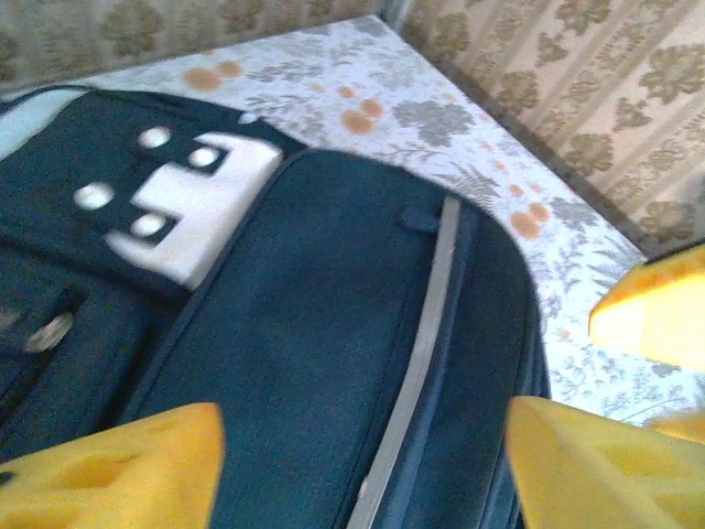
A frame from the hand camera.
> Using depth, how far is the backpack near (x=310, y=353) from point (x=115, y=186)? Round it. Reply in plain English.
From the backpack near (x=310, y=353) to point (x=115, y=186) it is 15 centimetres.
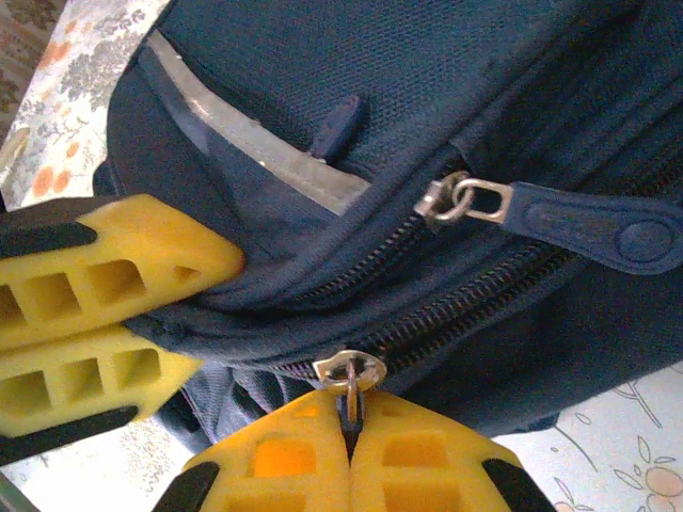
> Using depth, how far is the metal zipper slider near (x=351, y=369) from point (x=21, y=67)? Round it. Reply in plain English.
From the metal zipper slider near (x=351, y=369) to point (x=21, y=67) it is 79 centimetres.
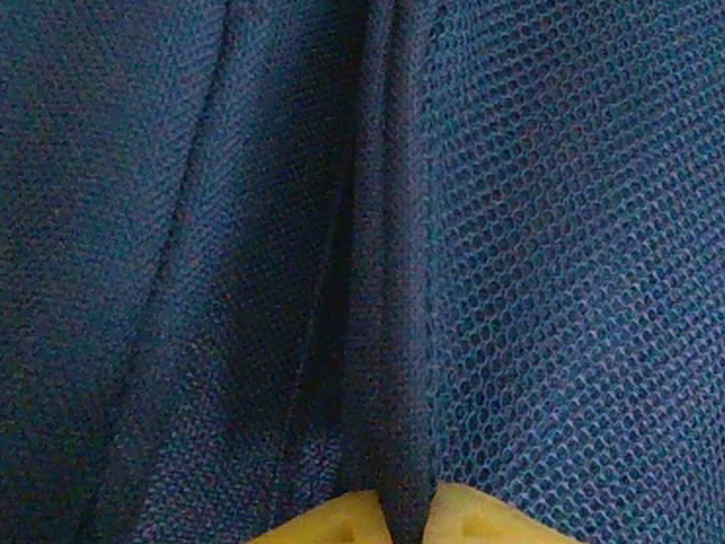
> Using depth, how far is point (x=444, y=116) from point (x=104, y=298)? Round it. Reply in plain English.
From point (x=444, y=116) to point (x=104, y=298) it is 6 centimetres.
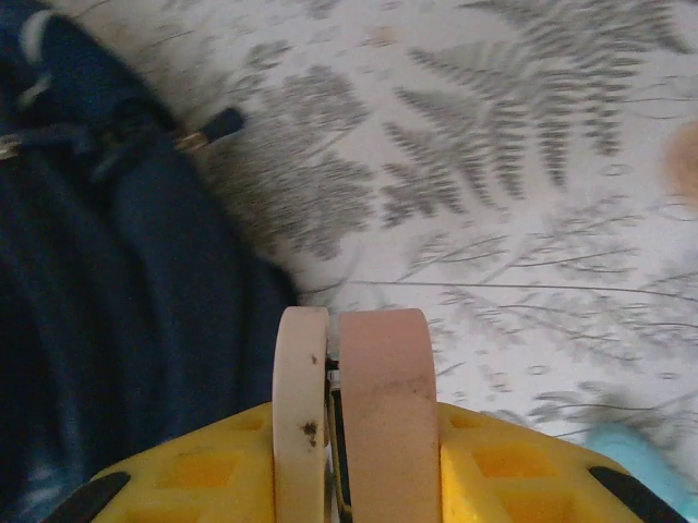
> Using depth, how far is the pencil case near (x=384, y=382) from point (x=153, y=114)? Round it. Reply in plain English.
From the pencil case near (x=384, y=382) to point (x=153, y=114) it is 21 centimetres.
